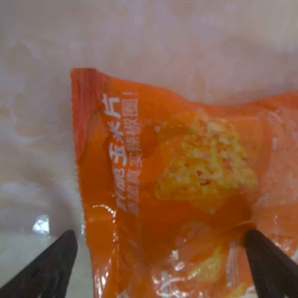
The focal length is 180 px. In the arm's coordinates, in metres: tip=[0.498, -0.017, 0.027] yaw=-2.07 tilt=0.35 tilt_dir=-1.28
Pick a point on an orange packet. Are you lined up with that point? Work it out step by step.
Orange packet: at (201, 160)
Going straight down, the gripper lands at: (158, 242)
Error right in the image ≈ 0.011 m
Error up in the image ≈ 0.048 m
Image right, in the arm's axes = (cos(yaw), sin(yaw)) = (cos(-2.07), sin(-2.07)) = (-0.479, -0.878)
Image up, in the arm's axes = (-sin(yaw), cos(yaw)) = (0.878, -0.479)
Move = error right × image right + error up × image up = 0.011 × (-0.479, -0.878) + 0.048 × (0.878, -0.479) = (0.037, -0.033) m
Goal = tip + move = (0.498, -0.017) + (0.037, -0.033) = (0.535, -0.050) m
Distance to move = √(0.037² + (-0.033)²) = 0.050 m
Lined up (within 0.02 m)? 0.050 ≥ 0.02, so no
